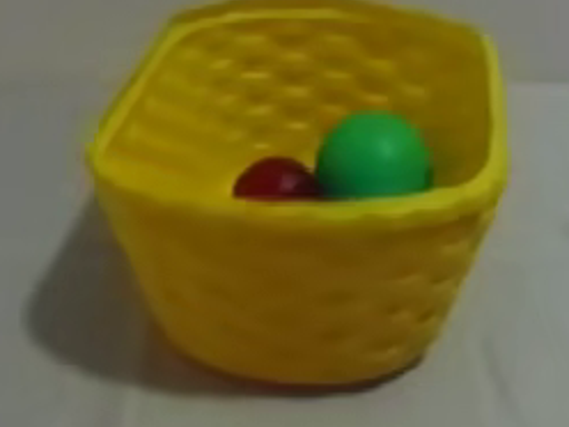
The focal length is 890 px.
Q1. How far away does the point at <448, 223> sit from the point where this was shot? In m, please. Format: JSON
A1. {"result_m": 0.375}

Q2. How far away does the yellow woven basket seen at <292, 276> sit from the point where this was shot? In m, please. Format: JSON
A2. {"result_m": 0.380}

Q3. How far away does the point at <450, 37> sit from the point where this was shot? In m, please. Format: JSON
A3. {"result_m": 0.520}

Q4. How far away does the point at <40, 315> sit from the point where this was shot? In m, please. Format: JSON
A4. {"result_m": 0.491}

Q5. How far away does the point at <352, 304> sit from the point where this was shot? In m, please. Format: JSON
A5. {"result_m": 0.392}

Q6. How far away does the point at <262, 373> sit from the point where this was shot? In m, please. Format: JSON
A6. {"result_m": 0.429}

